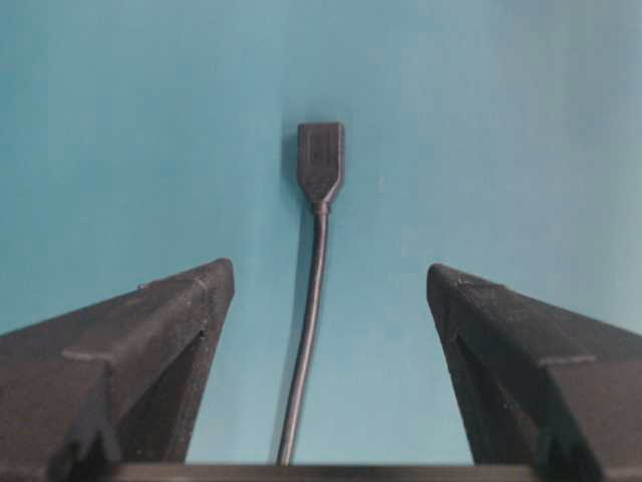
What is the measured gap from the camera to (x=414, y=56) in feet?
0.808

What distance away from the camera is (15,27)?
0.251 m

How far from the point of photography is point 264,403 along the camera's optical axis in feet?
0.803

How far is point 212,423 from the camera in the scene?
0.804ft

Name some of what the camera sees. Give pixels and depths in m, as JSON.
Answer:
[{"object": "socket", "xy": [319, 161], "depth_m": 0.237}]

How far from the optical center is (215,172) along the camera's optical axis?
24.7 cm

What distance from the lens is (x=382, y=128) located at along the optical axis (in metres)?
0.246

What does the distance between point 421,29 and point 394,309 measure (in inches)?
4.27

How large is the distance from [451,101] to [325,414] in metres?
0.129

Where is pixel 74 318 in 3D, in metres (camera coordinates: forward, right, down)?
(0.097, -0.036, 0.012)

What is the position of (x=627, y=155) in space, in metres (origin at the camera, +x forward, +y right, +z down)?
(0.243, 0.121, -0.031)

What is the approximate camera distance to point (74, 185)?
0.248m

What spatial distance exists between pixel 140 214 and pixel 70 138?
0.041m

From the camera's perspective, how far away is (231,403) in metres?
0.245

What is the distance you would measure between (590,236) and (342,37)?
122 millimetres
